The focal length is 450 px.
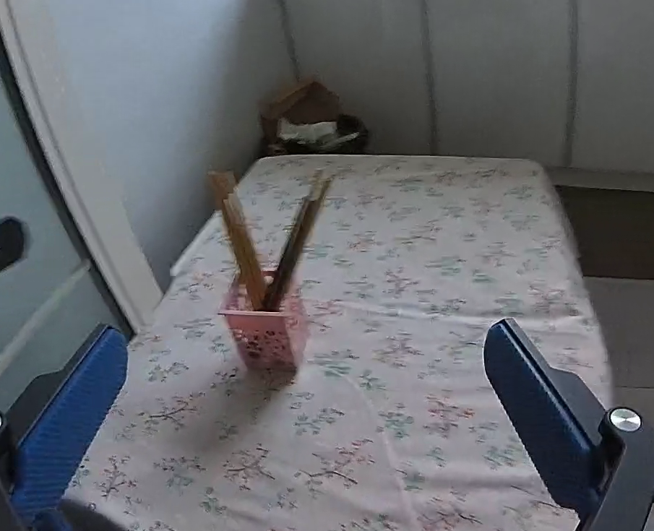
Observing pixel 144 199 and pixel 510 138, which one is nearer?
pixel 144 199

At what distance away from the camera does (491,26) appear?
0.95 meters

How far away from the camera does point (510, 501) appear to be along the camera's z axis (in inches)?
13.68

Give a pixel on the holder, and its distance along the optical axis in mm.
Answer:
(268, 331), 477 mm

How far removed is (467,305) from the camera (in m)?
0.55

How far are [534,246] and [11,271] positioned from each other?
69.1 cm

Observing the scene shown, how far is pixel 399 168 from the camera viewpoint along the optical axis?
822 millimetres

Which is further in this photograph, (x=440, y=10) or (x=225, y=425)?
(x=440, y=10)

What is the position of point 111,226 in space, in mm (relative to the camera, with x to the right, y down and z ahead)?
(-285, -46, 542)

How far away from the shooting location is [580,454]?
0.07m

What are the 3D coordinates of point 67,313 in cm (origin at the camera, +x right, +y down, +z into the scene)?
(-32.7, 7.1, 49.7)

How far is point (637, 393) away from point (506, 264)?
448 mm

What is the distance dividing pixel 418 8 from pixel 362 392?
960 millimetres

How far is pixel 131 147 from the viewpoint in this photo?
707 millimetres

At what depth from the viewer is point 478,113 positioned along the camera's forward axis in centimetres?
112.7

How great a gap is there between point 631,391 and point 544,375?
84.6cm

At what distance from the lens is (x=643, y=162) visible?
40.65 inches

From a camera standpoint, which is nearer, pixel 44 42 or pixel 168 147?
pixel 44 42
